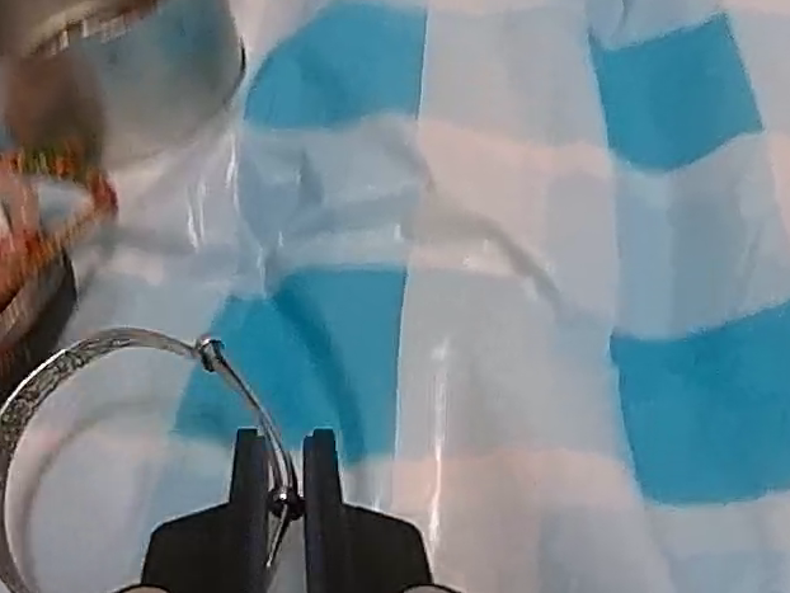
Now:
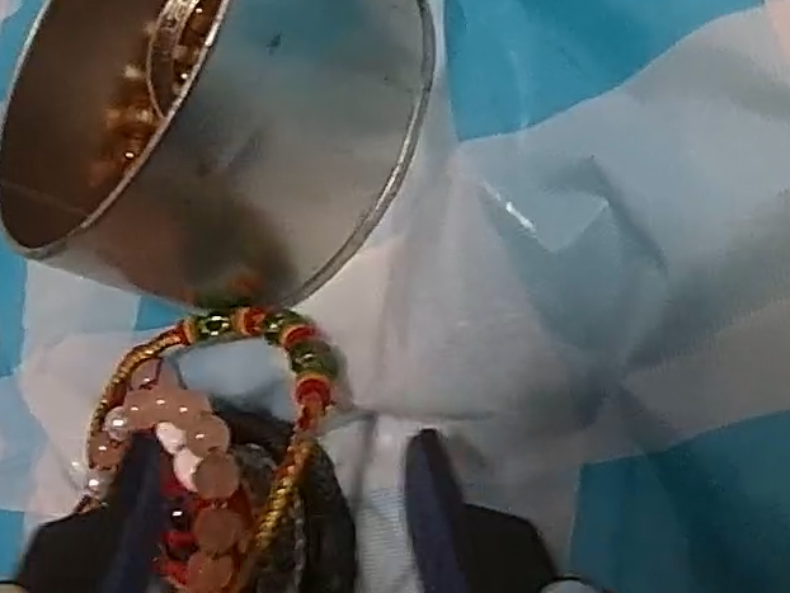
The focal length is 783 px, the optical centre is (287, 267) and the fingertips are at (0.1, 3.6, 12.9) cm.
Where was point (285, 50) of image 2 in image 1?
[172, 44]
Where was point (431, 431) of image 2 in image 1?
[150, 256]
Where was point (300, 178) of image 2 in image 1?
[137, 109]
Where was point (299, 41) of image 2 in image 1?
[188, 36]
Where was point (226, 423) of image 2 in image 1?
[34, 210]
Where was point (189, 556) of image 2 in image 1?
out of view
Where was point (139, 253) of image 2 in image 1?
[22, 103]
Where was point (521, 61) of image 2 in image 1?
[289, 98]
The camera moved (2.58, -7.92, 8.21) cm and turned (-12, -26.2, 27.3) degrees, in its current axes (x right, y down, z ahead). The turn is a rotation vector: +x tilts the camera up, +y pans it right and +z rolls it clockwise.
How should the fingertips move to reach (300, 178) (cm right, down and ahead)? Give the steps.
Match in image 1: (137, 109)
Lens distortion: small
Without the rotation = (137, 109) rotated by (12, 26.2, -27.3) degrees = (389, -61)
Parallax in y = -61 - 178 = -239 px
Pixels from centre = -61 - 267 = -328 px
Depth = (focal length · move down - pixels from centre · move ahead) / parallax = (783 · (-7.92) - (-328) · 8.21) / (-239) = (-6201.36 - (-2692.88)) / (-239) = -3508.48 / (-239) = 14.7 cm
Right of the camera = (x - centre x) · depth / focal length = (300 - 287) · 14.7 / 783 = 0.2 cm
Down from the camera = (y - centre y) · depth / focal length = (178 - 267) · 14.7 / 783 = -1.7 cm
From the fingertips = (right, down, depth) - fingertips = (0.2, -1.7, 14.7) - (0.1, 3.6, 12.9) = (0.1, -5.3, 1.8) cm
Would the fingertips close on that exact spot? no
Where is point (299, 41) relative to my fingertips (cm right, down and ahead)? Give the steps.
Match in image 1: (188, 36)
Lens distortion: small
Without the rotation = (188, 36) rotated by (12, 26.2, -27.3) degrees = (399, -166)
Parallax in y = -166 - 41 = -207 px
Pixels from centre = -166 - 267 = -433 px
Depth = (focal length · move down - pixels from centre · move ahead) / parallax = (783 · (-7.92) - (-433) · 8.21) / (-207) = (-6201.36 - (-3554.93)) / (-207) = -2646.43 / (-207) = 12.8 cm
Right of the camera = (x - centre x) · depth / focal length = (299 - 287) · 12.8 / 783 = 0.2 cm
Down from the camera = (y - centre y) · depth / focal length = (41 - 267) · 12.8 / 783 = -3.7 cm
From the fingertips = (right, down, depth) - fingertips = (0.2, -3.7, 12.8) - (0.1, 3.6, 12.9) = (0.1, -7.3, -0.1) cm
Would the fingertips close on that exact spot? no
